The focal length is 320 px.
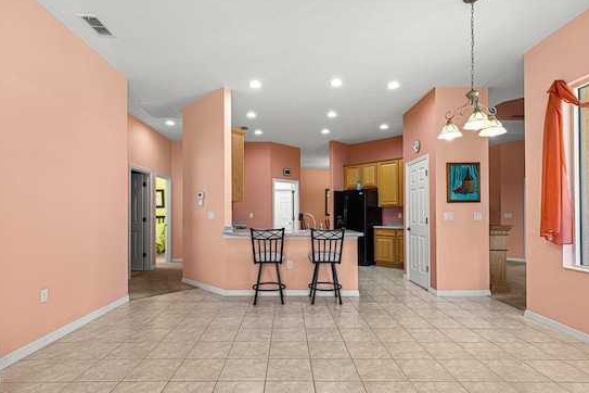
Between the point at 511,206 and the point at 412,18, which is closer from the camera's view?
the point at 412,18

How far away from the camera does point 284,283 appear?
4527 mm

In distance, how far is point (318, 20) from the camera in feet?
9.84

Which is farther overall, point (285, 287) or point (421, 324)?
point (285, 287)

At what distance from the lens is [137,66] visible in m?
3.87

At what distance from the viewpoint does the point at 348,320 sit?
11.2 ft

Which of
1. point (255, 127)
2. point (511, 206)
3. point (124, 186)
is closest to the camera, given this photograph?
point (124, 186)

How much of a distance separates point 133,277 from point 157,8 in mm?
4732

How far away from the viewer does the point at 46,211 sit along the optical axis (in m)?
2.80

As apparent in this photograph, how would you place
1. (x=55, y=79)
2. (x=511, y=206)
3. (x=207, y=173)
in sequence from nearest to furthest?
(x=55, y=79), (x=207, y=173), (x=511, y=206)

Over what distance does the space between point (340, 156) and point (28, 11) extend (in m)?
6.30

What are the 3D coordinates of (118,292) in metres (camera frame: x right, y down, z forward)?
(-2.23, 1.22, 3.94)

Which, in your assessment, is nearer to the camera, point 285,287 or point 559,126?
point 559,126

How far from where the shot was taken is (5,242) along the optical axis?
2.38 m

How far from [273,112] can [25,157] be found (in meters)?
3.72

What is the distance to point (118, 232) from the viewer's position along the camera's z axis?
13.0 feet

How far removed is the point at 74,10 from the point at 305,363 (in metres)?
3.61

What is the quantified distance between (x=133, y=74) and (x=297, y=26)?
2309 mm

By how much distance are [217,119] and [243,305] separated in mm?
2649

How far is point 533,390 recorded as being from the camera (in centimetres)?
205

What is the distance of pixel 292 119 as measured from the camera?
6.07 metres

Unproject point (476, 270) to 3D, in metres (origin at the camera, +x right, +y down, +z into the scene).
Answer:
(2.59, 1.06, 4.53)

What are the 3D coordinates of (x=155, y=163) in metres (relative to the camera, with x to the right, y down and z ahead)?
(-2.99, -0.70, 6.80)
